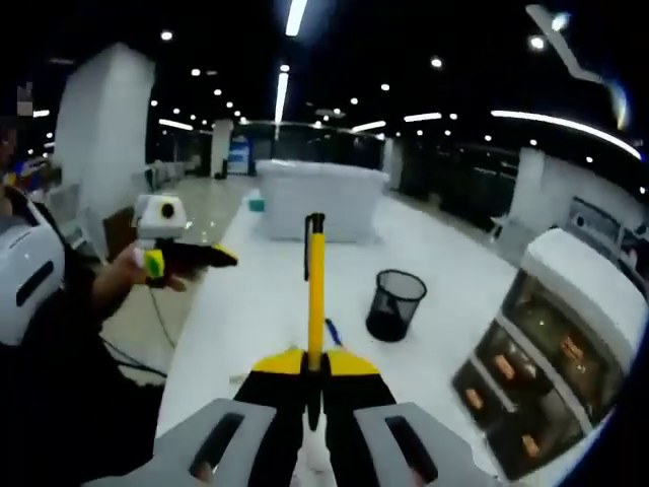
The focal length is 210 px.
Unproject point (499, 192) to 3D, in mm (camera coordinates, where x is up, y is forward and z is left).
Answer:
(1314, 3391, -4039)

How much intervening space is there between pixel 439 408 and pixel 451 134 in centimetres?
561.9

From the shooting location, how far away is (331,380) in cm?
8.2

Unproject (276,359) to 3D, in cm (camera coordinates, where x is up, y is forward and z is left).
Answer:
(-5.2, 9.2, 2.0)

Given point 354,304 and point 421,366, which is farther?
point 354,304

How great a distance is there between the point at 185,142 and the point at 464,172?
24.699ft

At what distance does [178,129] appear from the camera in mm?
4465

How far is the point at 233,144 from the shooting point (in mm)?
5499

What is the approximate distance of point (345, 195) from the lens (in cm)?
63.0

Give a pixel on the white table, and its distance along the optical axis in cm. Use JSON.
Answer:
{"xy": [253, 305], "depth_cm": 38.4}

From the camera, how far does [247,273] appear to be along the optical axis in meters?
0.48

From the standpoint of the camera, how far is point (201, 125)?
4795 mm

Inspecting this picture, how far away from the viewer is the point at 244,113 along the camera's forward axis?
16.693ft

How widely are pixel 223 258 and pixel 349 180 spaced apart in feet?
1.51

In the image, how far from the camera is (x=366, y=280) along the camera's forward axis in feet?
1.68

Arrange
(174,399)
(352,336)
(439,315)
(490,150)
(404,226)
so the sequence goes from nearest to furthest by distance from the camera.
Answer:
(174,399) < (352,336) < (439,315) < (404,226) < (490,150)

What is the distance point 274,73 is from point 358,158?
3.42 m

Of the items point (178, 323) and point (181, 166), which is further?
point (181, 166)
